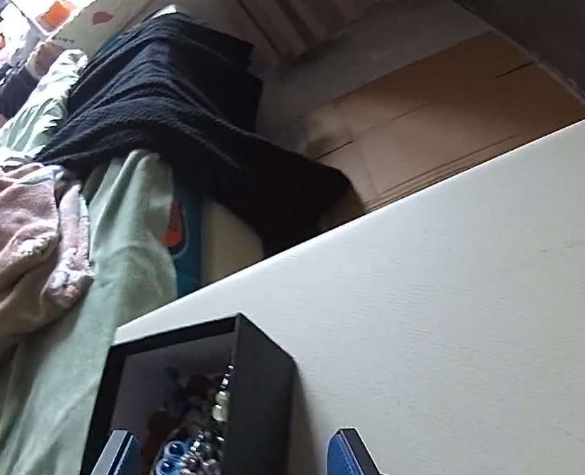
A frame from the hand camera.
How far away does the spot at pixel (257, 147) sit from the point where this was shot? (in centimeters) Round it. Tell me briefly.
About 78 cm.
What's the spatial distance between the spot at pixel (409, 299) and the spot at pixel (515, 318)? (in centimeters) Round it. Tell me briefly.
I'd say 6 cm.
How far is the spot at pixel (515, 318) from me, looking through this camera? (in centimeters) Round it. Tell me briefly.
The spot at pixel (515, 318) sits about 20 cm away.
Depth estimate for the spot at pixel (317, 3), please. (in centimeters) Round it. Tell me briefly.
Roughly 134 cm from the viewpoint.
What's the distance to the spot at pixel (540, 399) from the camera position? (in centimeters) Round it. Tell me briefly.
Close to 17 cm.
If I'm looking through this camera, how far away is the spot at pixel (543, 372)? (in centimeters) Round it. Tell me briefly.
Maybe 17 cm.
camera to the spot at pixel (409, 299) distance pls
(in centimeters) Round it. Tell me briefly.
It's about 23 cm away.
